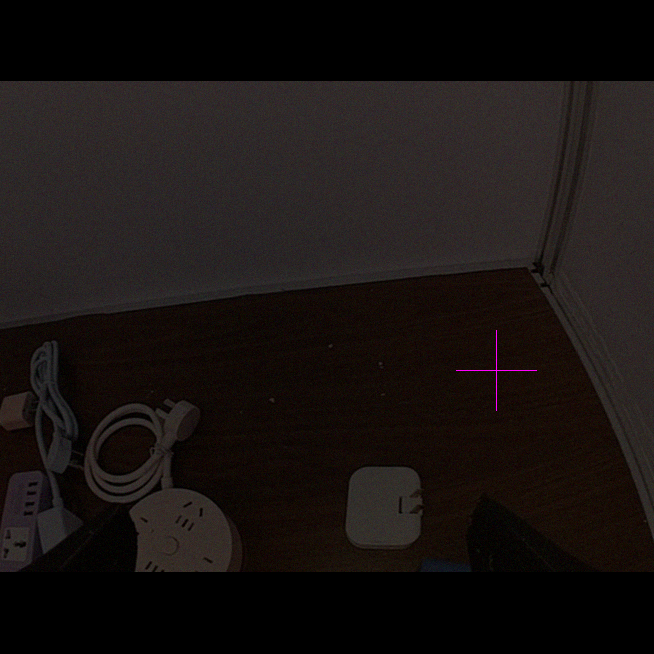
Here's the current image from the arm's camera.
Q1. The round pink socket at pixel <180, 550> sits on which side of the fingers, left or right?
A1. left

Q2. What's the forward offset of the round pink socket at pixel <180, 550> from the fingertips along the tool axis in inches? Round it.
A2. around 4 inches

